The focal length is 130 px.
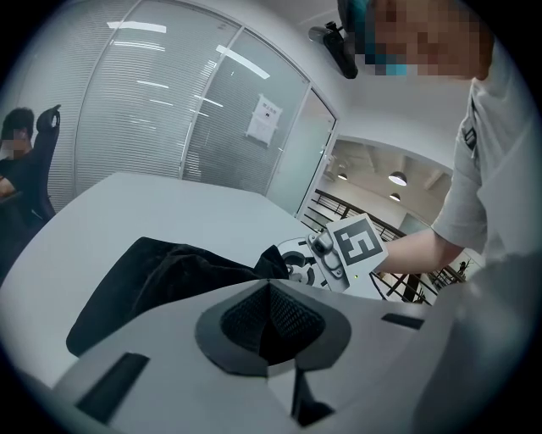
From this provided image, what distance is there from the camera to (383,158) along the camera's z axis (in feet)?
9.64

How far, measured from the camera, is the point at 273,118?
4.135 feet

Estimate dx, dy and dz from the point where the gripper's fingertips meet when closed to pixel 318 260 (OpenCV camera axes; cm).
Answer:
(6.5, 1.7, 7.9)

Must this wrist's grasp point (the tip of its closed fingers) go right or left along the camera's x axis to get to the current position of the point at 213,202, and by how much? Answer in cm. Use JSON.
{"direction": "left", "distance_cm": 27.3}

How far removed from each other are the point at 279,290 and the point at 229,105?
145.0cm

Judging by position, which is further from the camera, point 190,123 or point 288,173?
point 288,173

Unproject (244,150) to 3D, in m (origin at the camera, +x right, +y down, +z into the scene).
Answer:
(-0.298, -0.706, 1.271)

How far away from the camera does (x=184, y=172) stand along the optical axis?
1024 mm

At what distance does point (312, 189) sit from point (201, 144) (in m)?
1.92

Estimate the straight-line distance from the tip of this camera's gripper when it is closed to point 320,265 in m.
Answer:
0.10

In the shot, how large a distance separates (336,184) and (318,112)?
163.69 inches

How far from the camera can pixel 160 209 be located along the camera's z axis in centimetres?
33.4

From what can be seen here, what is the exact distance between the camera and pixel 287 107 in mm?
1272

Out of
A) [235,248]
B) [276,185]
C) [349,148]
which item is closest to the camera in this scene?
[235,248]

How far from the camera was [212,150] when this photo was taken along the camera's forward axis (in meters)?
1.09

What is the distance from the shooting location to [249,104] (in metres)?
1.04

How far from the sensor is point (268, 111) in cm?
118.1

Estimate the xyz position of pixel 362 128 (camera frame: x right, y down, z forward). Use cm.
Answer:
(160.7, -155.8, 172.4)

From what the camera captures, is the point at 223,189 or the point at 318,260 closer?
the point at 318,260

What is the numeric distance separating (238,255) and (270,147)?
1460 millimetres

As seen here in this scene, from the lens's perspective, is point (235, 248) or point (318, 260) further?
point (235, 248)

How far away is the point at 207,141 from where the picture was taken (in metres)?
1.02

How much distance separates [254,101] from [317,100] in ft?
3.65

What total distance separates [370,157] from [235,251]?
4.86m

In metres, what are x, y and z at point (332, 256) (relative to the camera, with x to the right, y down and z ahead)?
(0.089, 0.060, 0.176)

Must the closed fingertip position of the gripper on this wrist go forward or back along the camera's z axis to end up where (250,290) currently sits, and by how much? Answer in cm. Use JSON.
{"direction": "back", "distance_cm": 2.3}

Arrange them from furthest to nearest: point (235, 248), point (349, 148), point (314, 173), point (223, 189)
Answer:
point (349, 148) → point (314, 173) → point (223, 189) → point (235, 248)
